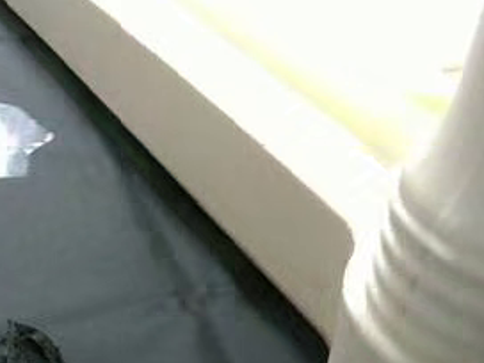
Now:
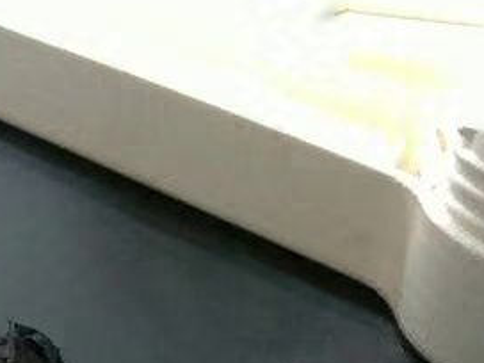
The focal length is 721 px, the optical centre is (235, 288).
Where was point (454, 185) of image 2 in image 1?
moved
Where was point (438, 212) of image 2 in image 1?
moved
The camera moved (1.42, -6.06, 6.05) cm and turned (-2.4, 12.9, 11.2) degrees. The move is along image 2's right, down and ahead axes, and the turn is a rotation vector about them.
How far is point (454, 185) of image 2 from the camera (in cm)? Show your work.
Match in image 1: it moved, so can't triangulate
Depth by eye ≈ 14.5 cm
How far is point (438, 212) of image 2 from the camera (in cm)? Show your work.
Match in image 1: it moved, so can't triangulate
Depth by eye ≈ 15.1 cm
